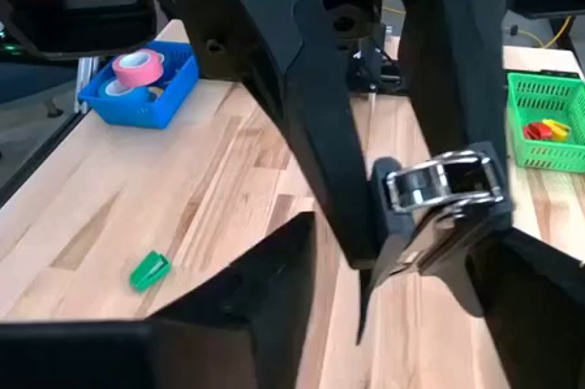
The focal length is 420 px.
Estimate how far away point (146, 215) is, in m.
0.491
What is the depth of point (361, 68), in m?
0.665
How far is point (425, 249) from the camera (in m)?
0.081
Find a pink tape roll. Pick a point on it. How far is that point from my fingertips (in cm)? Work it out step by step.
Where the fingertips would meet: at (397, 227), depth ≈ 10.9 cm
Pink tape roll: at (138, 69), depth ≈ 57.3 cm
Ahead = object depth - fingertip depth = 57.3 - 10.9 = 46.4 cm
Right of the fingertips ≈ -30.9 cm
Down from the fingertips ≈ -13.6 cm
Straight-line distance = sqrt(ahead^2 + right^2 + down^2) = sqrt(46.4^2 + (-30.9)^2 + (-13.6)^2) = 57.4 cm
